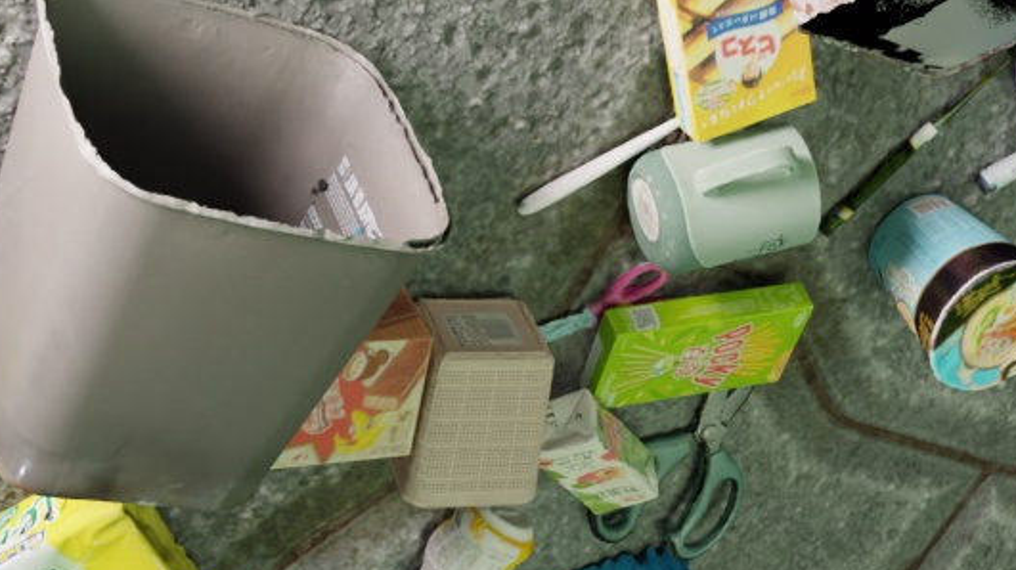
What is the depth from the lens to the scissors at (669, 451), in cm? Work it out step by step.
Edge pixels: (722, 390), (619, 543)
Physical span across the view ≈ 13.8 cm
Apparent span = √((722 - 619)² + (543 - 390)²) = 184 px
Focal length ≈ 1760 px
Distance from the camera = focal length × physical span / apparent span = 1760 × 13.8 / 184 = 132.0 cm
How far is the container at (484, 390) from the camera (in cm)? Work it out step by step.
Edge pixels: (493, 297), (463, 507)
Physical span across the view ≈ 13.8 cm
Apparent span = √((493 - 463)² + (507 - 297)²) = 212 px
Distance from the camera = focal length × physical span / apparent span = 1760 × 13.8 / 212 = 114.6 cm
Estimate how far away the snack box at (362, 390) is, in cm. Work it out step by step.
Edge pixels: (407, 292), (278, 469)
Physical span across the view ≈ 13.4 cm
Apparent span = √((407 - 278)² + (469 - 292)²) = 219 px
Distance from the camera = focal length × physical span / apparent span = 1760 × 13.4 / 219 = 107.7 cm
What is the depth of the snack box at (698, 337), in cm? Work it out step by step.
Edge pixels: (590, 361), (807, 325)
Physical span across the view ≈ 15.4 cm
Apparent span = √((807 - 590)² + (361 - 325)²) = 220 px
Distance from the camera = focal length × physical span / apparent span = 1760 × 15.4 / 220 = 123.2 cm
